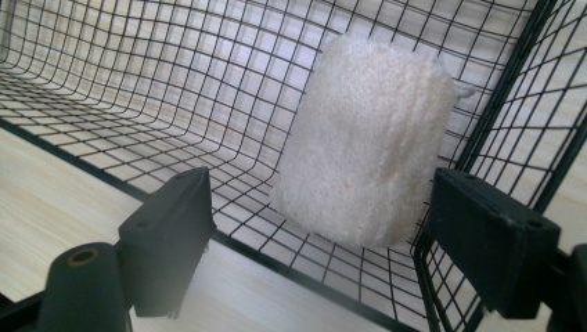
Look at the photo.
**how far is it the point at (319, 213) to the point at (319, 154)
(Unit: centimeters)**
about 2.3 cm

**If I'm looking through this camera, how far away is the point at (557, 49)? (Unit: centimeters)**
about 14.2 cm

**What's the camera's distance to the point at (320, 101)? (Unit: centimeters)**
about 12.0 cm

